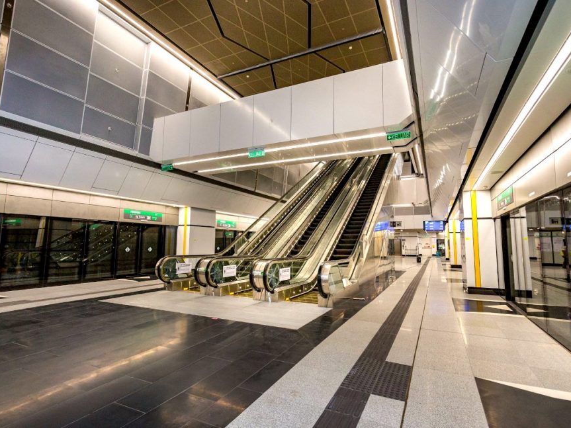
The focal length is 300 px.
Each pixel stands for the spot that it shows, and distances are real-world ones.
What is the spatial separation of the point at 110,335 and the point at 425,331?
4768 millimetres

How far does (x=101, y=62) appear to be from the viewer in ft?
29.5

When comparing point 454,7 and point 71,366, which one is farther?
point 71,366

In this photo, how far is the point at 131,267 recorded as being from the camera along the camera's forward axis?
1197 cm

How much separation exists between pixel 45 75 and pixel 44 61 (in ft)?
1.10

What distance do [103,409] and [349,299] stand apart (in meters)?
5.83

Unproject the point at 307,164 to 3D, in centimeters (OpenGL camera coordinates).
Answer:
(147, 321, -1970)

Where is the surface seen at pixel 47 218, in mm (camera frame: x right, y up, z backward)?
(-7265, -145, -9316)

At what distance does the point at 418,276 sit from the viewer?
13122 millimetres

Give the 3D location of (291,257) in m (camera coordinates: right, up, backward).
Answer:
(0.15, -1.09, -7.54)

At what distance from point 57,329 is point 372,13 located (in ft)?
34.4

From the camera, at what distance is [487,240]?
8397 millimetres

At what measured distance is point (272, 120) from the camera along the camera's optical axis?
8.19m

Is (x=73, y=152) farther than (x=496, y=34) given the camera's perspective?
Yes

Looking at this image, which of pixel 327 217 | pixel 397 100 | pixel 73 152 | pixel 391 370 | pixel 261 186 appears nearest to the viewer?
pixel 391 370

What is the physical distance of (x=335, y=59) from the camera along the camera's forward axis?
11.2 meters

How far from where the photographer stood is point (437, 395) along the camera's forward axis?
2697 millimetres

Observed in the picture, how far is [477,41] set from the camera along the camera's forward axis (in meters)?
2.84

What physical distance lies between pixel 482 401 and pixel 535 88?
321 cm

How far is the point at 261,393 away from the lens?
2.73m

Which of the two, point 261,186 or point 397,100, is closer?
point 397,100

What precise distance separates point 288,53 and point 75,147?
7.44 m

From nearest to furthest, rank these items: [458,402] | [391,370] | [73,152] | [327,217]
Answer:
[458,402] < [391,370] < [73,152] < [327,217]
